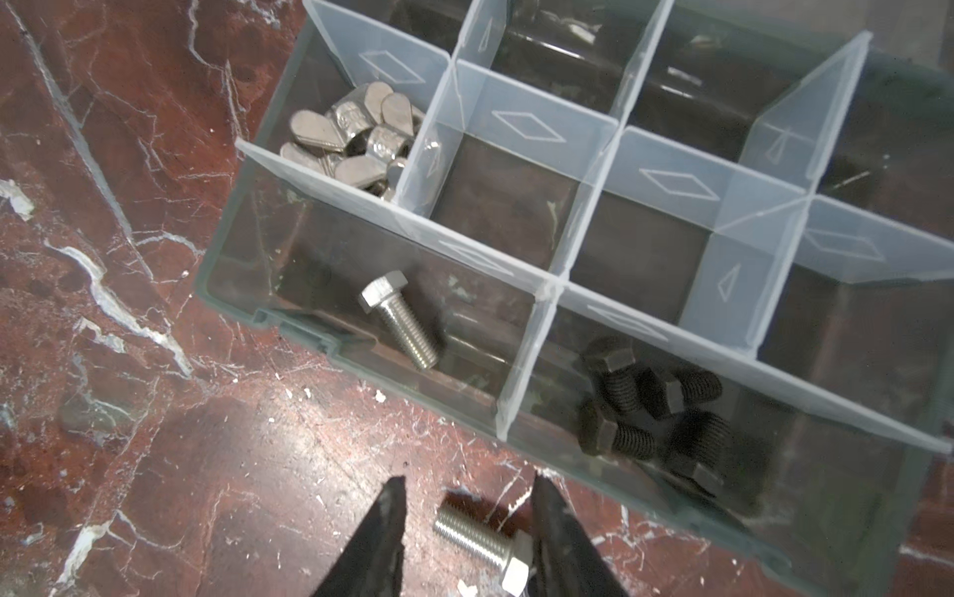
fingertips → the loose bolt located at <477, 540>: 9.7 cm
EE-frame vertical error the case located at <288, 323>: 1.3 cm up
the case located at <288, 323> depth from viewpoint: 14.6 cm
sideways alignment to the case located at <288, 323>: 7.5 cm to the left
